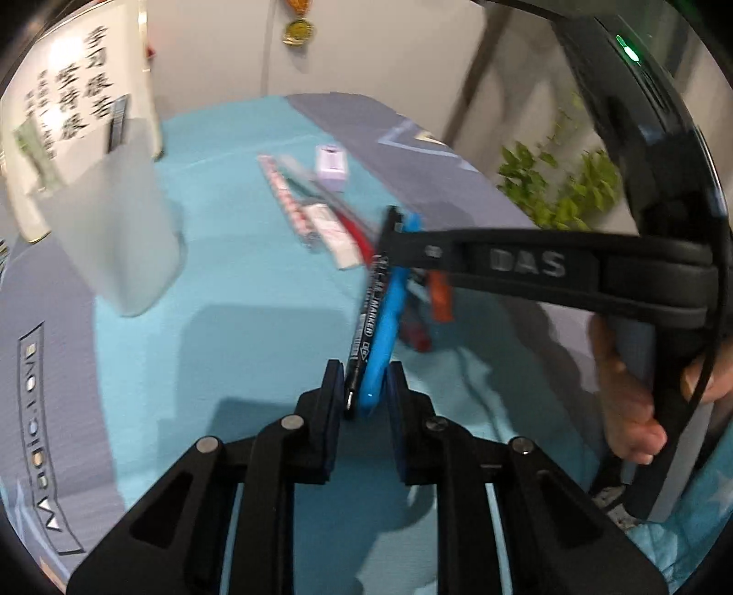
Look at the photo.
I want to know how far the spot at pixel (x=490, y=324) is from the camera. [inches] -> About 6.9 inches from the camera.
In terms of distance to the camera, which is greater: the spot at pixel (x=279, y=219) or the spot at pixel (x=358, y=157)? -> The spot at pixel (x=358, y=157) is further.
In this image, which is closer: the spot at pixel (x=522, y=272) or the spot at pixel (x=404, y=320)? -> Should be the spot at pixel (x=522, y=272).
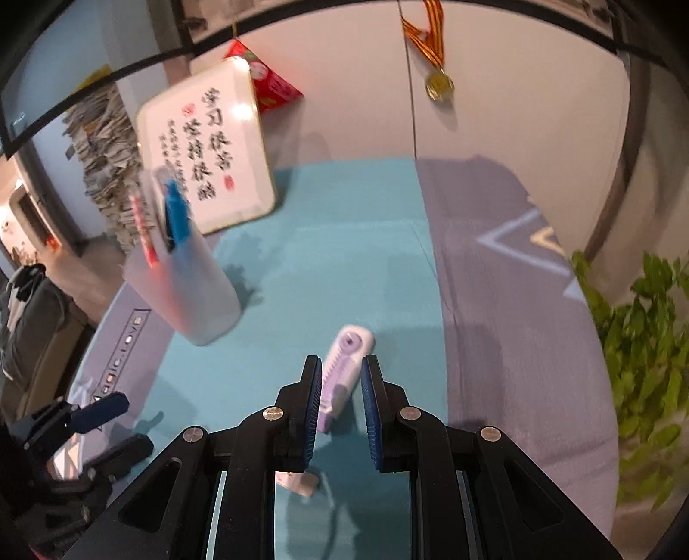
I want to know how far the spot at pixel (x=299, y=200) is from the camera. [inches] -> About 13.3 inches from the camera.
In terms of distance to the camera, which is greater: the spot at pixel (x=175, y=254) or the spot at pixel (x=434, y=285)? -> The spot at pixel (x=434, y=285) is further.
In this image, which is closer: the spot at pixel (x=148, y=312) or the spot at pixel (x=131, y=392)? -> Should be the spot at pixel (x=131, y=392).
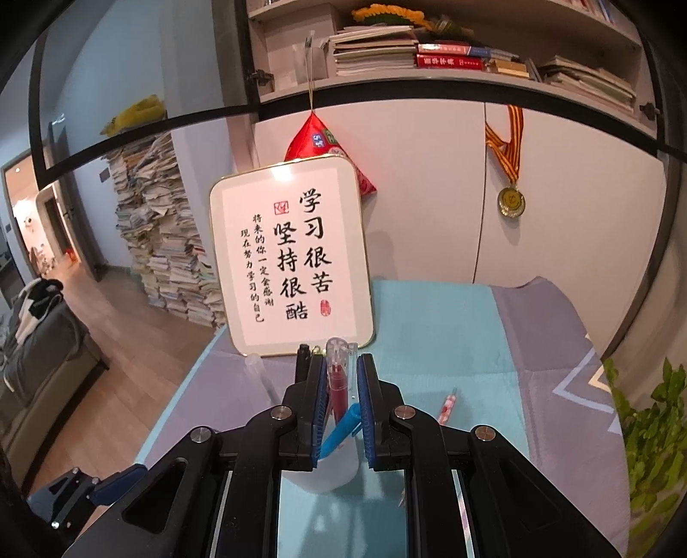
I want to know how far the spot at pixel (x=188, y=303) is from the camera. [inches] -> About 46.7 inches from the camera.
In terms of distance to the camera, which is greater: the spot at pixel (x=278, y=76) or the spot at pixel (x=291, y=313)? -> The spot at pixel (x=278, y=76) is further.
